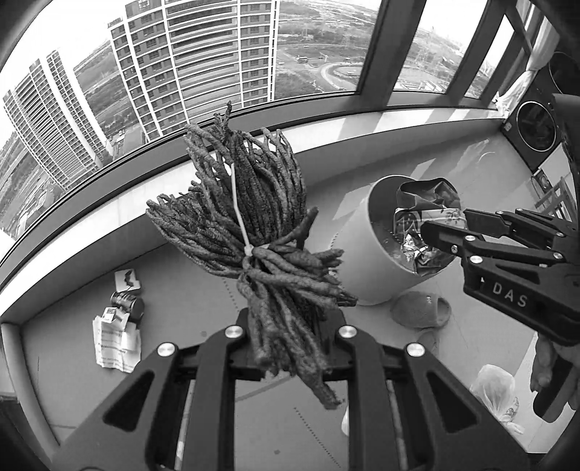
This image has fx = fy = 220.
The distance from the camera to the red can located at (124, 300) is 0.446 metres.
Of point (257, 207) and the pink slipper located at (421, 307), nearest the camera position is point (257, 207).
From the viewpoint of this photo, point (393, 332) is 0.546 metres away.
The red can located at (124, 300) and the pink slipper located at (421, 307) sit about 0.807 metres from each other.
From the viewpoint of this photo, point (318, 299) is 0.087 metres away.
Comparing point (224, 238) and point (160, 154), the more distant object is point (160, 154).
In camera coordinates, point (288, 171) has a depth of 0.125 metres.
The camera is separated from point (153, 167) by 0.480 metres.
